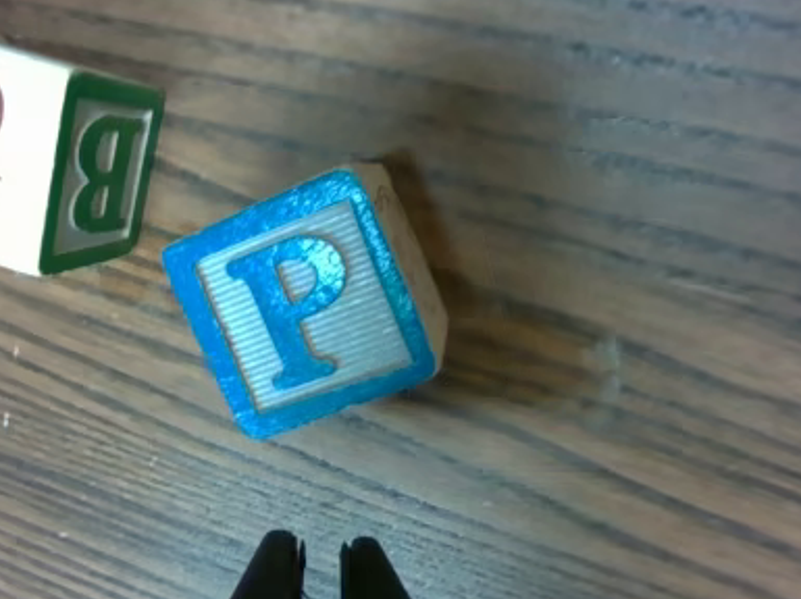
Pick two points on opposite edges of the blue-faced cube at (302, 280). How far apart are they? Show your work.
True size ~ 2.9 cm
Edges: (266, 200), (356, 401)
Apparent size = sqrt((356 - 266)**2 + (401 - 200)**2) = 220 px
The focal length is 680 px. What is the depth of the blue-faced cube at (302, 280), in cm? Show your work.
Depth = focal length * true size / apparent size = 680 * 2.9 / 220 = 9.0 cm
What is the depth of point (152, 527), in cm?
13.8
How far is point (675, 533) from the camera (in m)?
0.118
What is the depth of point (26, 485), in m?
0.142
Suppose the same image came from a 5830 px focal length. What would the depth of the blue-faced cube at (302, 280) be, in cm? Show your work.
Depth = focal length * true size / apparent size = 5830 * 2.9 / 220 = 76.8 cm
